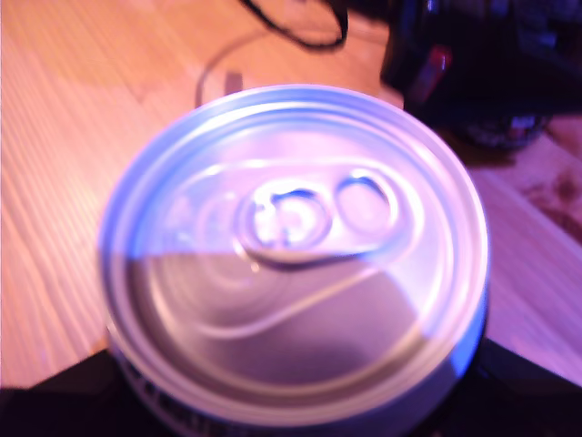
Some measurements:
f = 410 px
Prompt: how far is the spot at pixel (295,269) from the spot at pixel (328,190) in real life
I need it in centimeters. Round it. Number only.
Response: 2

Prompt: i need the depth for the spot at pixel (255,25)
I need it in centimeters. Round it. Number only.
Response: 30

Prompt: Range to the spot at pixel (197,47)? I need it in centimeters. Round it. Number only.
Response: 29

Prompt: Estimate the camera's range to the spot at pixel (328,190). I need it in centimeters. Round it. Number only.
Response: 8

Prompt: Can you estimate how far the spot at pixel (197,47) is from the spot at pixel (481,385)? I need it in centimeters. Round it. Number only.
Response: 27

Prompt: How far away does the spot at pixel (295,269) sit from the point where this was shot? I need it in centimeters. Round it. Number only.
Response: 8

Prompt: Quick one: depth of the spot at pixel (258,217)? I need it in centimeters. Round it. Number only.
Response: 8

